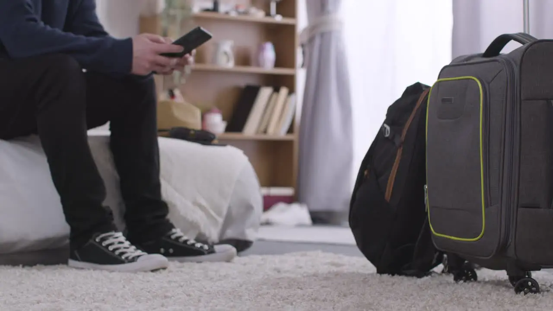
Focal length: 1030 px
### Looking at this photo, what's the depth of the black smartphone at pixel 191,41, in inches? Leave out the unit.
100.3

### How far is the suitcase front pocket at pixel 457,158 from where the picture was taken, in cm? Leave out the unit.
225.6

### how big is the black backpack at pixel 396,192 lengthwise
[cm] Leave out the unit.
44.4

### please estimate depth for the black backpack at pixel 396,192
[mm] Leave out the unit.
2416

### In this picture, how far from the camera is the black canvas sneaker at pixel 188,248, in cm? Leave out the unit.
268.3

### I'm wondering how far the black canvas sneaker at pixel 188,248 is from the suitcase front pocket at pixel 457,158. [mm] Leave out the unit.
796

